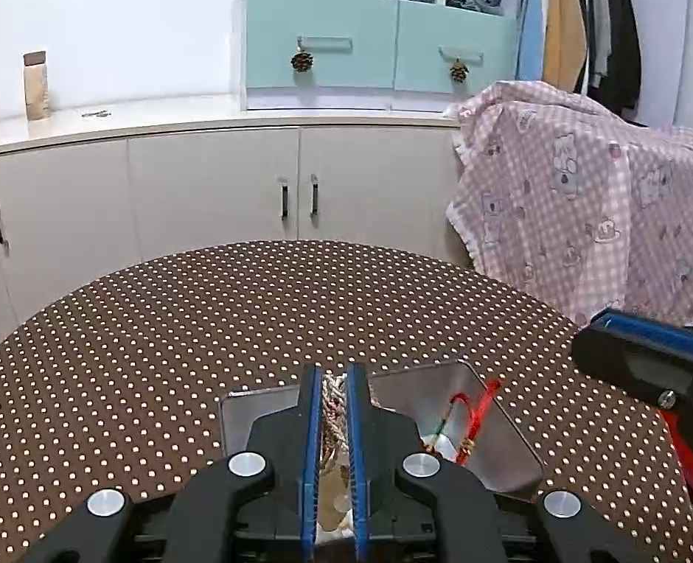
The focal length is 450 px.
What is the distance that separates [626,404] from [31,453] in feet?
1.423

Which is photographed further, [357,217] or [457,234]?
[457,234]

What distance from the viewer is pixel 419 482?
7.4cm

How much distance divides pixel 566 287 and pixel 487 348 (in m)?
0.592

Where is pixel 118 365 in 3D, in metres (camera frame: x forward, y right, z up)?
(0.317, -0.176, -0.066)

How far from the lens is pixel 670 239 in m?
0.800

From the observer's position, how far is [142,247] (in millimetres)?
951

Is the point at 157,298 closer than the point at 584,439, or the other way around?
the point at 584,439

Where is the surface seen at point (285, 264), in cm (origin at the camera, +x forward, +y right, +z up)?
(47.8, -6.4, 1.8)

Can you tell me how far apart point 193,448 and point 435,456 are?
0.737 feet

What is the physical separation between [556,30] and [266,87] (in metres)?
0.787

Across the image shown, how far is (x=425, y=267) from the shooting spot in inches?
19.39

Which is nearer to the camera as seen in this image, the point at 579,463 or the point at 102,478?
the point at 102,478

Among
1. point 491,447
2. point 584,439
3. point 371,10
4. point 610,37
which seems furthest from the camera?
point 610,37

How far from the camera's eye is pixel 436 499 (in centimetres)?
7.0

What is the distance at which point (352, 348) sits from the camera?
14.34 inches

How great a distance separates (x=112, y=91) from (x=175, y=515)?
4.590 feet

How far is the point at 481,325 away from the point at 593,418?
13.7 cm

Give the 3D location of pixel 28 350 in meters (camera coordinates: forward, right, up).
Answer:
(0.314, -0.268, -0.061)

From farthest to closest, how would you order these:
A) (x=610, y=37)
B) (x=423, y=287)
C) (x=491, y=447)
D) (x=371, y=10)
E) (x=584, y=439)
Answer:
(x=610, y=37), (x=371, y=10), (x=423, y=287), (x=584, y=439), (x=491, y=447)

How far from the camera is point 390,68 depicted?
1024 mm

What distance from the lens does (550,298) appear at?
0.914 meters

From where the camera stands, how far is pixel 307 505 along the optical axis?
0.239 feet
